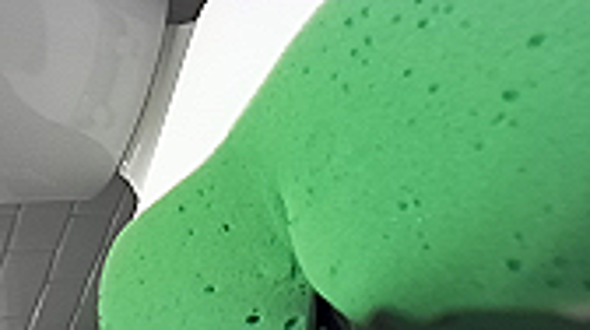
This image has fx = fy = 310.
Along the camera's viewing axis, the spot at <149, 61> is 0.382 m out.
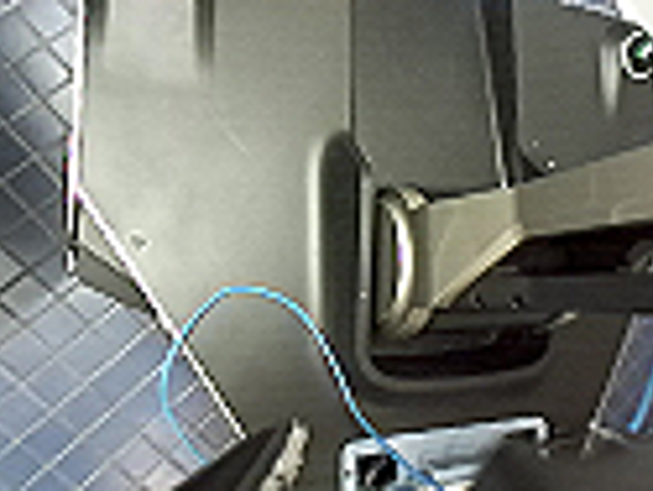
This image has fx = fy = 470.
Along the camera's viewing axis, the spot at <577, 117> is 0.514 m out.
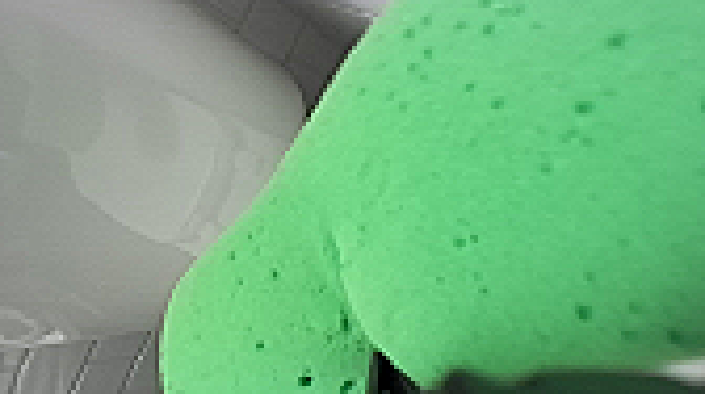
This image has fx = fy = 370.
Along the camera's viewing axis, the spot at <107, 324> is 0.369 m out.
